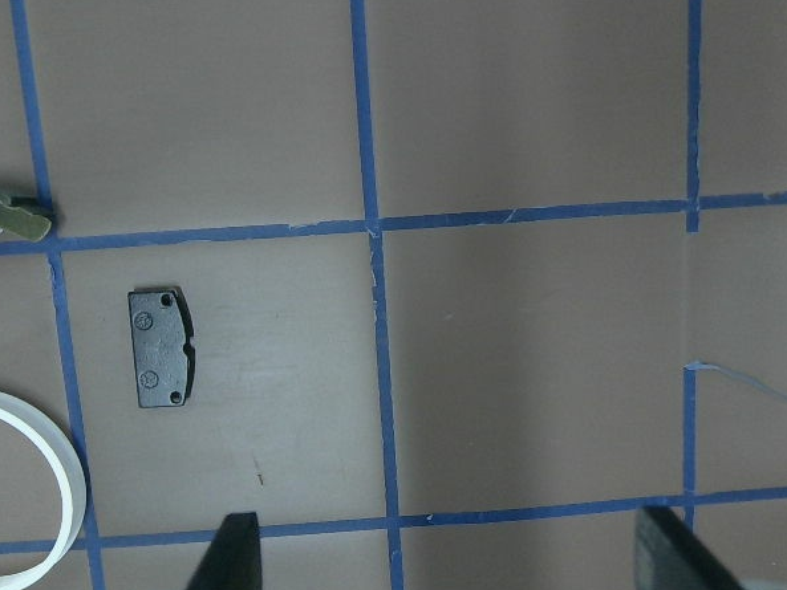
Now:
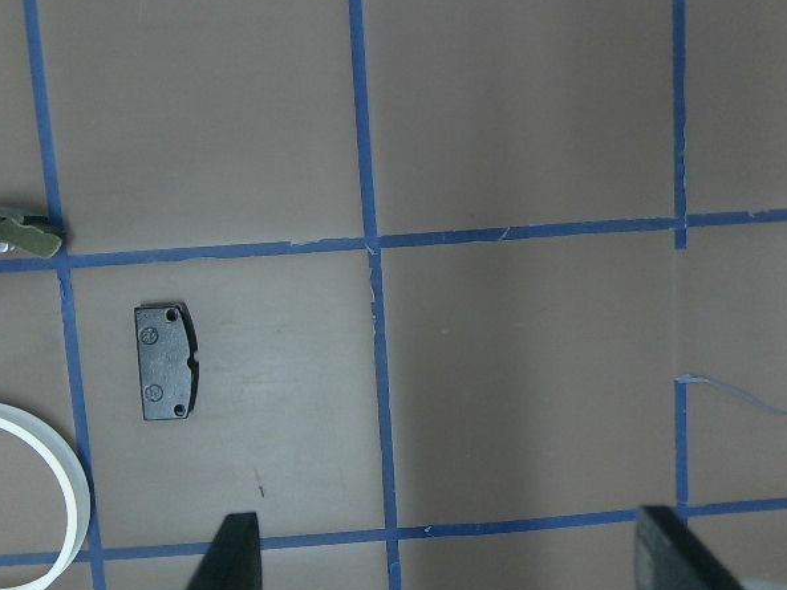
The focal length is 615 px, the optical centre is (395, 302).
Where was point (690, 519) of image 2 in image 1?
[698, 507]
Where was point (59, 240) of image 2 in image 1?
[48, 222]
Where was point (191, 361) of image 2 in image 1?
[187, 347]
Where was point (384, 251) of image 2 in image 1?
[385, 234]
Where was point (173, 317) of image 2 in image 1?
[168, 302]
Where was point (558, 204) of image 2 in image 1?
[566, 185]
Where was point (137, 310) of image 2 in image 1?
[131, 295]
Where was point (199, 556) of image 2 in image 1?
[198, 550]
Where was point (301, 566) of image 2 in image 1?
[301, 555]
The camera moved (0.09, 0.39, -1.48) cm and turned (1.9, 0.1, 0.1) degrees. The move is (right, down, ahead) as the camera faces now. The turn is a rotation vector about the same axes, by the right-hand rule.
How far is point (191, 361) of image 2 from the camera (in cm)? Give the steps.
Match in image 1: (187, 347)
Lens distortion: small
Without the rotation = (187, 347) rotated by (-1.9, -0.1, -0.1) degrees = (185, 368)
Shift in y = 368 - 361 = 7 px, too small to triangulate
Estimated depth ~ 47.9 cm
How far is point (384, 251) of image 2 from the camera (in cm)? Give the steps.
Match in image 1: (385, 234)
Lens distortion: small
Without the rotation = (385, 234) rotated by (-1.9, -0.1, -0.1) degrees = (384, 255)
Shift in y = 255 - 251 = 4 px, too small to triangulate
Estimated depth ~ 48.0 cm
